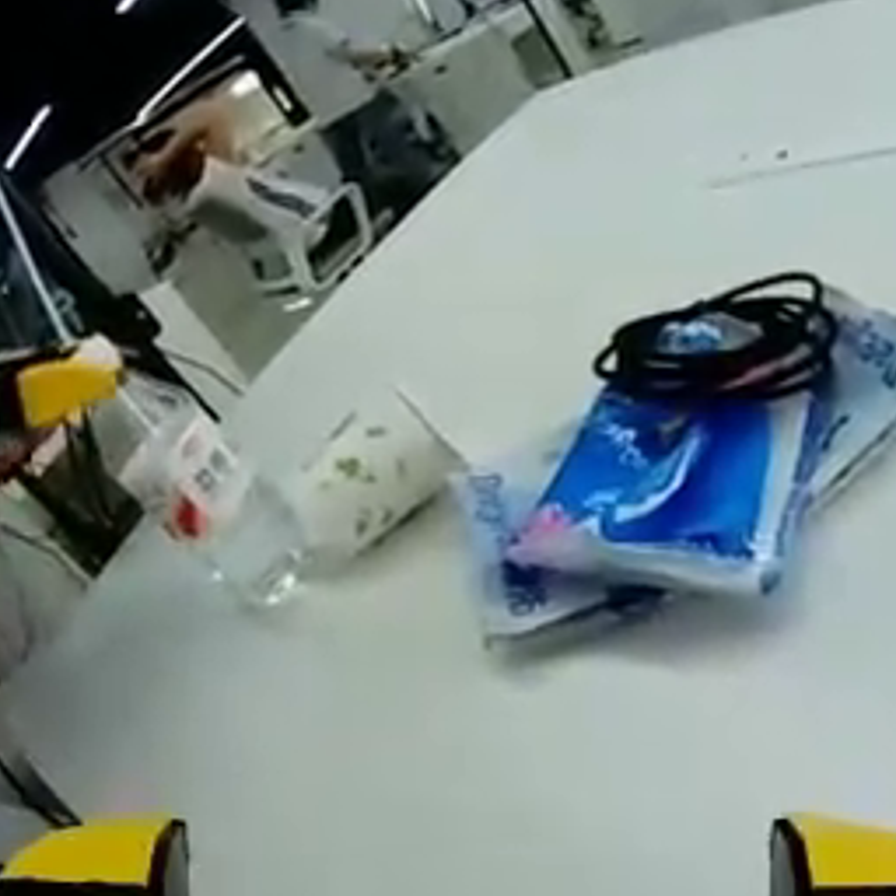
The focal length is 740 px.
Prompt: What's the real length of the paper cup at (379,467), longest dimension?
1: 4.0 centimeters 2: 1.9 centimeters 3: 8.2 centimeters
Response: 3

Prompt: 10 centimeters of clearance, enough for the paper cup at (379,467)?
1: Yes 2: No
Response: 1

Prompt: How far is the bottle at (169,456) to the paper cup at (379,467)?
1: 11.1 centimeters 2: 5.6 centimeters 3: 2.8 centimeters
Response: 1

